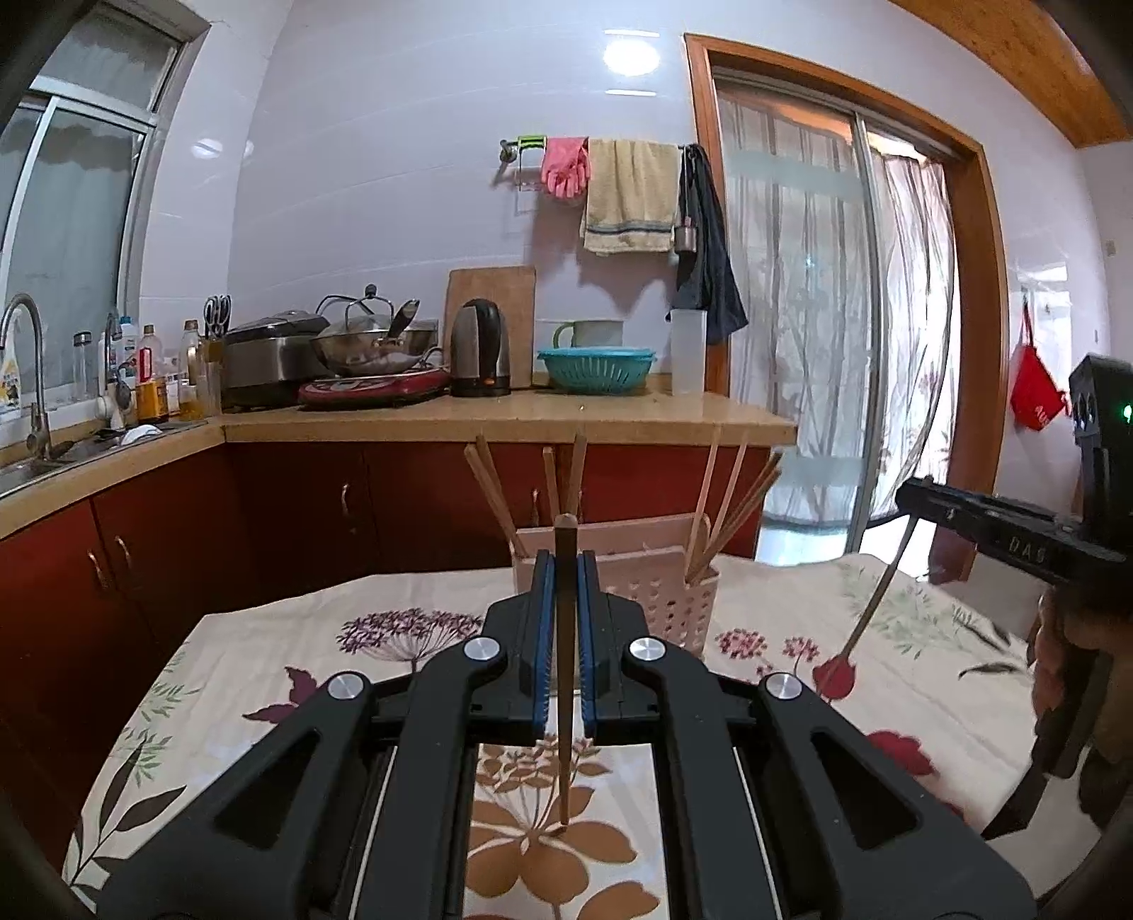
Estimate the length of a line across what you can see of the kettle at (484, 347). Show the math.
Actual size ≈ 13.6 cm
Edge pixels: (450, 348), (509, 347)
Size in pixels = √((509 − 450)² + (348 − 347)²) = 59 px
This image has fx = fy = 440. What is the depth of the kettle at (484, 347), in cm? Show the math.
Distance = focal length × actual size ÷ size in pixels = 440 × 13.6 ÷ 59 = 101.4 cm
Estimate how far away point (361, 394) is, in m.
0.795
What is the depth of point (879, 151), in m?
1.163
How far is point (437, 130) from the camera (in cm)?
104.9
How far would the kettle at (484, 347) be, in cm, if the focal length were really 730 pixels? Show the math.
Distance = focal length × actual size ÷ size in pixels = 730 × 13.6 ÷ 59 = 168.3 cm
